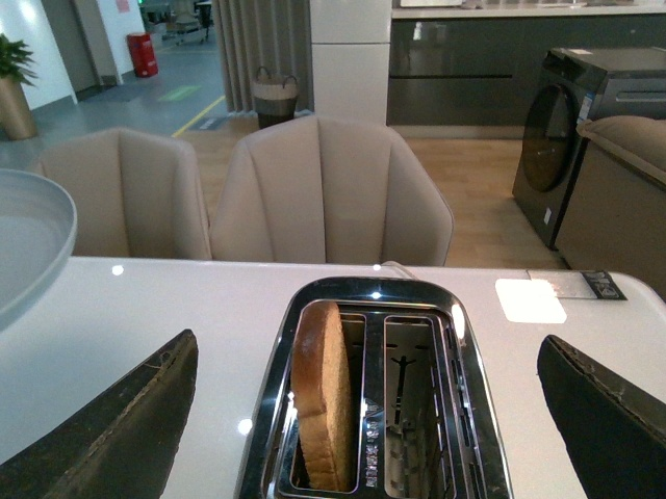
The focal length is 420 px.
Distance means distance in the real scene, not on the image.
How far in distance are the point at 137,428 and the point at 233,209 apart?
0.780 meters

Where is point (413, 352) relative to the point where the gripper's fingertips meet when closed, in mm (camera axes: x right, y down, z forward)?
(62, 63, 258)

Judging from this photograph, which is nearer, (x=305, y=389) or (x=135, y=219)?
(x=305, y=389)

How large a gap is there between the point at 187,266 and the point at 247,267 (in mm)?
111

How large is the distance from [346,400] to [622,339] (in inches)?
20.21

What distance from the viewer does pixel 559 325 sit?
61.4 cm

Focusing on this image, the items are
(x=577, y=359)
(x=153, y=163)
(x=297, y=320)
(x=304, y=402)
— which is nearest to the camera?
(x=577, y=359)

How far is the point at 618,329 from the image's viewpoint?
610mm

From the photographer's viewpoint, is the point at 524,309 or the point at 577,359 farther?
the point at 524,309

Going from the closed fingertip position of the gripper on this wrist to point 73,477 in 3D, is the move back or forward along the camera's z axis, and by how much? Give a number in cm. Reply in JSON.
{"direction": "back", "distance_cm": 4.1}

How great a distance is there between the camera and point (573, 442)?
87 millimetres

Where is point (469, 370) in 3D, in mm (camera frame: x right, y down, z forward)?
(97, 82, 292)

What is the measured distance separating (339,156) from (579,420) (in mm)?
848

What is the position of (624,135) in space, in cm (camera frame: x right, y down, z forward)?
(108.7, -44.3, 152.8)

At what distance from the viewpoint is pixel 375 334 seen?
324mm

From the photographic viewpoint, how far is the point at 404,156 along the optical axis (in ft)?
2.903

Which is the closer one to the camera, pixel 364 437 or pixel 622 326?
pixel 364 437

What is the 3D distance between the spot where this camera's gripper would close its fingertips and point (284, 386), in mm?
202

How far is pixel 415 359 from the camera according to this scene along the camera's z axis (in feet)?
1.188

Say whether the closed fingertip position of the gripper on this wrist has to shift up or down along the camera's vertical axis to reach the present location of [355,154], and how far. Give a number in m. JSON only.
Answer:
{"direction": "up", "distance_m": 0.238}

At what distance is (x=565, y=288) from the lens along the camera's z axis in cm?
68.2

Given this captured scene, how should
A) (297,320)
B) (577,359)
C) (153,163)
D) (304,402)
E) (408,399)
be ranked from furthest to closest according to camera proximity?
(153,163) → (408,399) → (297,320) → (304,402) → (577,359)

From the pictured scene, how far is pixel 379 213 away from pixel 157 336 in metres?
0.526

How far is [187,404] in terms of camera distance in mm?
94

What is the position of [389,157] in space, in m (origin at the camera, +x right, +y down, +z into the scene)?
(0.122, -0.208, 0.889)

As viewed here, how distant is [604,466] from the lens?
0.079 metres

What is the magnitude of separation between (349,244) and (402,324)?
2.033 feet
